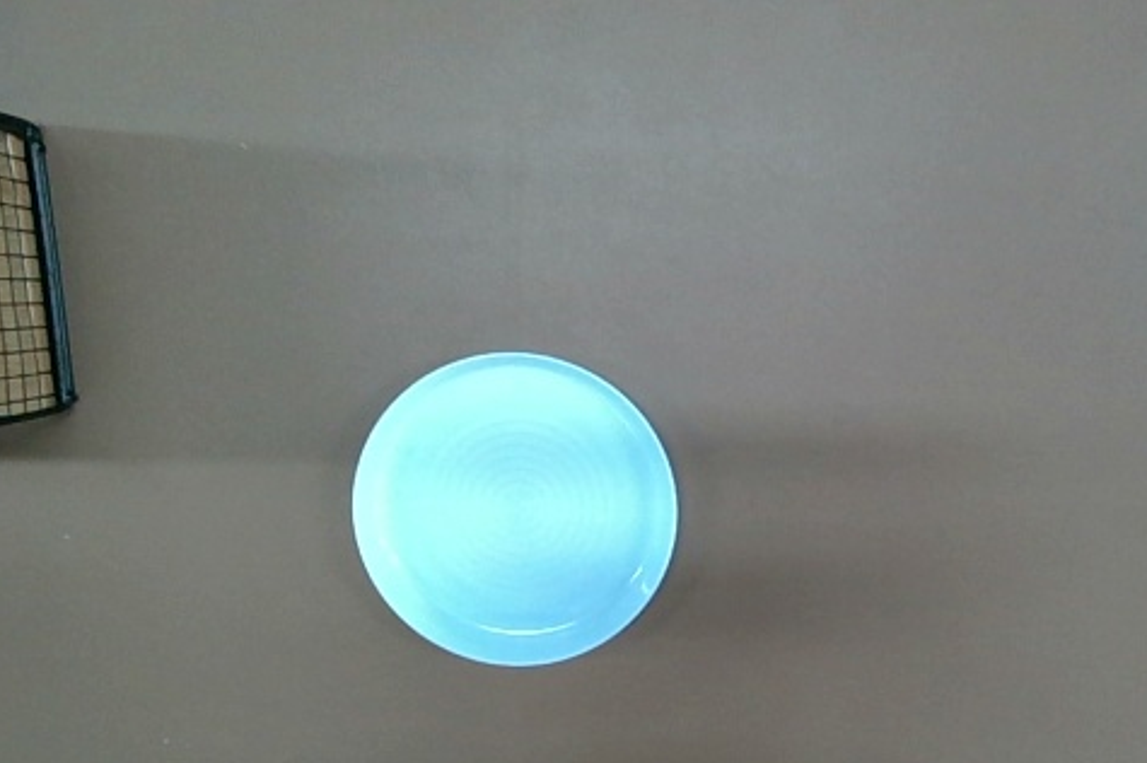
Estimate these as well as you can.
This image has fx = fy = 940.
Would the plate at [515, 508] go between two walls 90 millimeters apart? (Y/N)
N.
